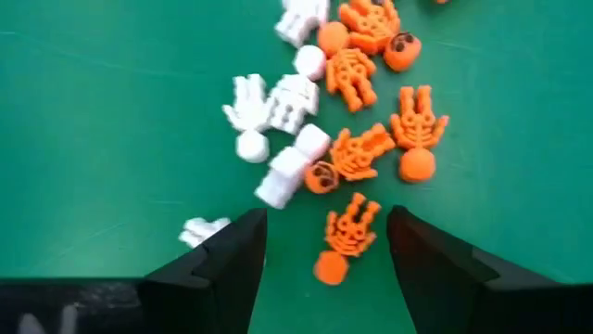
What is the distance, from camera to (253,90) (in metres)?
0.12

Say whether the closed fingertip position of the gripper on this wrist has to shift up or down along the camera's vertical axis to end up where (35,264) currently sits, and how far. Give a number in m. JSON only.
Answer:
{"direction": "down", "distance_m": 0.030}

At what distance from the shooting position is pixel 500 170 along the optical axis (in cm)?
11.2

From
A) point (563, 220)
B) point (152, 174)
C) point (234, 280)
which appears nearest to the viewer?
point (234, 280)

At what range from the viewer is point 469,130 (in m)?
0.12

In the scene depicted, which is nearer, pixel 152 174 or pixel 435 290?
pixel 435 290

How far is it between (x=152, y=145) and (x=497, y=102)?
0.478 feet

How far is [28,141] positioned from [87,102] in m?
0.04

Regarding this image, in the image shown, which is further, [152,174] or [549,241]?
[152,174]

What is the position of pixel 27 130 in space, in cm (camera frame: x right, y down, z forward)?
(-13.7, -1.9, 15.2)

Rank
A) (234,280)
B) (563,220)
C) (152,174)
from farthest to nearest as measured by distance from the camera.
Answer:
(152,174) → (563,220) → (234,280)

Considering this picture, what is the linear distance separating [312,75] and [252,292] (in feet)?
0.26

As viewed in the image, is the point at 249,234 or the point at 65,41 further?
the point at 65,41

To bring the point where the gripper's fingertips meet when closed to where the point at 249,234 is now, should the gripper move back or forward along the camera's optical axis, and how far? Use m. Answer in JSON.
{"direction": "back", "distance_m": 0.029}

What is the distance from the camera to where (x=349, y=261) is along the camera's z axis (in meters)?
0.12

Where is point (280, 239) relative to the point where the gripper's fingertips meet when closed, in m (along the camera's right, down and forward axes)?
(-0.017, 0.011, 0.015)

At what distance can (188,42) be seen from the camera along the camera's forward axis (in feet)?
0.45

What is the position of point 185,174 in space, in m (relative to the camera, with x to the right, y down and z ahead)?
(-0.049, 0.003, 0.134)

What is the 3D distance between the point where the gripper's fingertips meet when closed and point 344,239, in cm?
1.1

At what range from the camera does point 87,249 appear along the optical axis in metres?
0.14

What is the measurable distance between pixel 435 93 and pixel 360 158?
0.04 metres

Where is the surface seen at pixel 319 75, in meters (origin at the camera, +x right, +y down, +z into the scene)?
(0.009, -0.037, 0.119)

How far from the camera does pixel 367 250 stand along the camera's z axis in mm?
118

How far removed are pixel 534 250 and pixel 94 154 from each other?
0.625 ft

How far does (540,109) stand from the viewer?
11.1 cm

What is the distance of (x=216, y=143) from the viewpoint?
132 millimetres

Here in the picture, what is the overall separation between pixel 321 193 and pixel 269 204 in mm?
22
